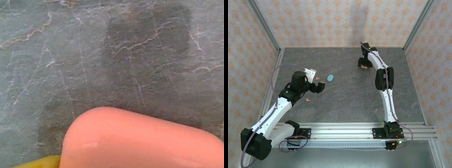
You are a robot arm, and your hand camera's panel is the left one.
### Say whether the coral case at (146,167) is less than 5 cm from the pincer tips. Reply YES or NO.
YES

